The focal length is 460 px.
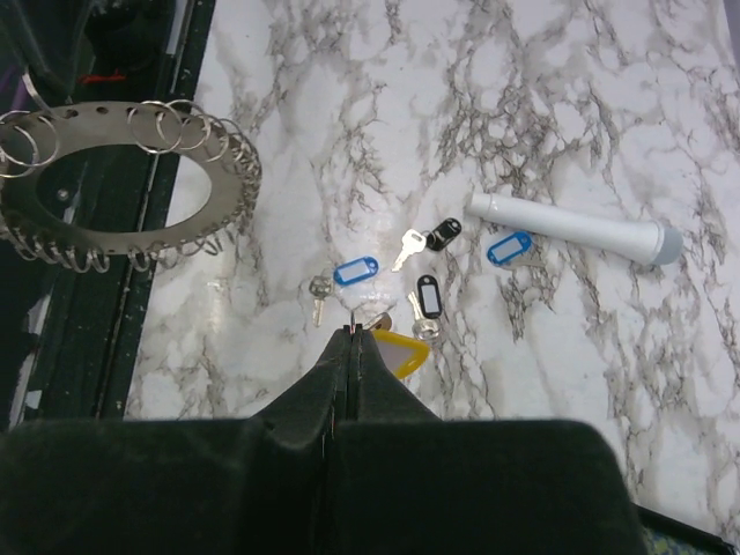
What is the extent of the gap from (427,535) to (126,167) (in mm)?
551

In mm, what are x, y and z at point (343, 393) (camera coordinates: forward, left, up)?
(94, 6, -24)

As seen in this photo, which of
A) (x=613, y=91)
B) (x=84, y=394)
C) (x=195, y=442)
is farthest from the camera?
(x=613, y=91)

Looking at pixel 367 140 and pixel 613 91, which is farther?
pixel 613 91

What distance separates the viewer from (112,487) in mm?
31

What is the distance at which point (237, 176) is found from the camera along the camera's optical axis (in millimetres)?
256

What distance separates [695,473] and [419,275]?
343 millimetres

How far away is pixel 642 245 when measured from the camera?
0.48 meters

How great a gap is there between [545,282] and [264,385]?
1.035 feet

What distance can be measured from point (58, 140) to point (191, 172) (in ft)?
1.02

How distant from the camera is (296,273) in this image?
472 millimetres

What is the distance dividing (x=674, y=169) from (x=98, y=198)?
672mm

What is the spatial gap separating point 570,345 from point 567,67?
0.37 metres

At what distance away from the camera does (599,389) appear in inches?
18.46

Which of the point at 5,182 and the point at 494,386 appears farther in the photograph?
the point at 494,386

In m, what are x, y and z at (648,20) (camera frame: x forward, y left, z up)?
(0.627, -0.384, 0.363)

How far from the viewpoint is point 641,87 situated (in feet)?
1.94

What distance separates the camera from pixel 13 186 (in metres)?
0.20

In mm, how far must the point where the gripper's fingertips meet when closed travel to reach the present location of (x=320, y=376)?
45

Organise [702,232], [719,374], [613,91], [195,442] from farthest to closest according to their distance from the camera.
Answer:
[613,91] → [702,232] → [719,374] → [195,442]

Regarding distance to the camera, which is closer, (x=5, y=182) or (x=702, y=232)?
(x=5, y=182)

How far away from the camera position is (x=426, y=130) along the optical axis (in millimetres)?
538

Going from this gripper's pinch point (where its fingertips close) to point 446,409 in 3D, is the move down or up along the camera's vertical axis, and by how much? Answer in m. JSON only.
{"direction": "down", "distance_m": 0.108}

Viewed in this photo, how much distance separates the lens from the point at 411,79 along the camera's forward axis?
0.56m

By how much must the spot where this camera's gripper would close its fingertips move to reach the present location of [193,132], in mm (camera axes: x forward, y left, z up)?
(65, 79, 90)

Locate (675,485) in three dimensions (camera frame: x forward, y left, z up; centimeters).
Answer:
(44.9, -30.3, -20.5)

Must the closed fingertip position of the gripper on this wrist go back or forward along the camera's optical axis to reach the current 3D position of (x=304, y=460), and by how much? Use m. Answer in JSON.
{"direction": "back", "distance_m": 0.102}
